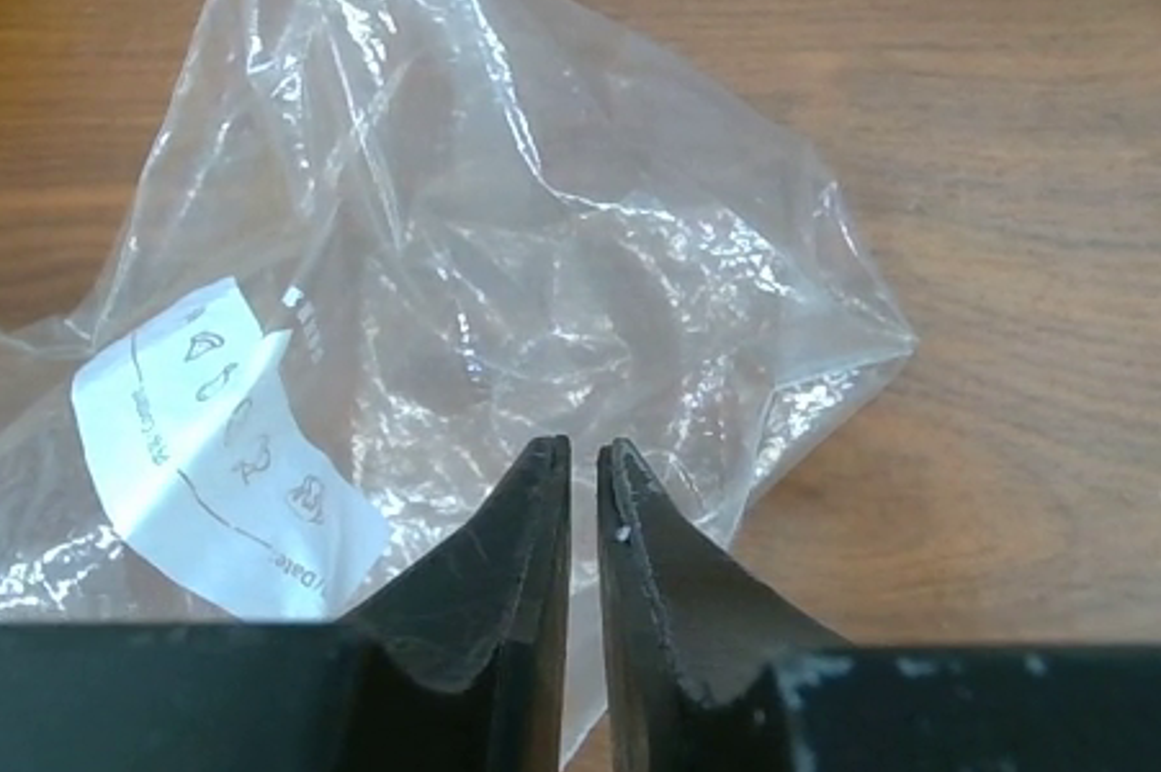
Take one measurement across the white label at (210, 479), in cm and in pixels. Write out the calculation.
True size ~ 3.6 cm
Endpoints: (117, 529), (302, 432)
Size in the image = sqrt((302 - 117)**2 + (529 - 432)**2) = 209 px
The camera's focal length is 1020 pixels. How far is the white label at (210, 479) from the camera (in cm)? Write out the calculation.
Depth = focal length * true size / size in the image = 1020 * 3.6 / 209 = 17.6 cm
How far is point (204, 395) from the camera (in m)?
0.181
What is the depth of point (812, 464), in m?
0.263
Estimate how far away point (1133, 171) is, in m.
0.242
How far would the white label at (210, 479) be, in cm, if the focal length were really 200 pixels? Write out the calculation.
Depth = focal length * true size / size in the image = 200 * 3.6 / 209 = 3.4 cm
